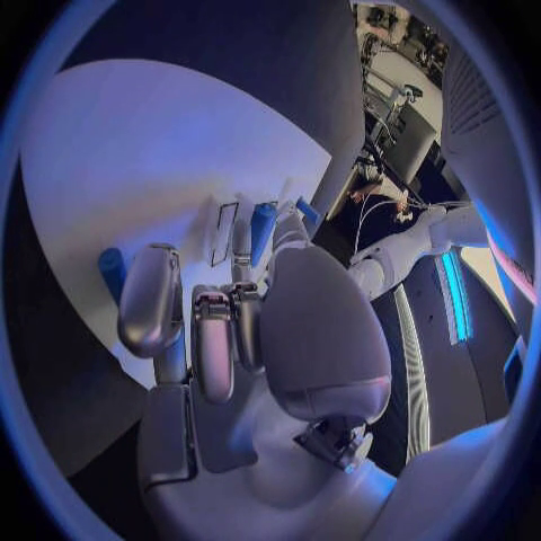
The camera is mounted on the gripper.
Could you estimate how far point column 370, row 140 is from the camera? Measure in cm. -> It's roughly 56.2 cm from the lens.
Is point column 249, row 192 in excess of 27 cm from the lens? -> nope
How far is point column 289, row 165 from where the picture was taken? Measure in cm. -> Estimated at 16.6 cm.
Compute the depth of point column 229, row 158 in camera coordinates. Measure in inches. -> Looks like 3.9 in.
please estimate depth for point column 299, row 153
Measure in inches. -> 6.6 in, roughly.
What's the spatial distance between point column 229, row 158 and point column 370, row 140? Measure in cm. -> They're about 85.8 cm apart.
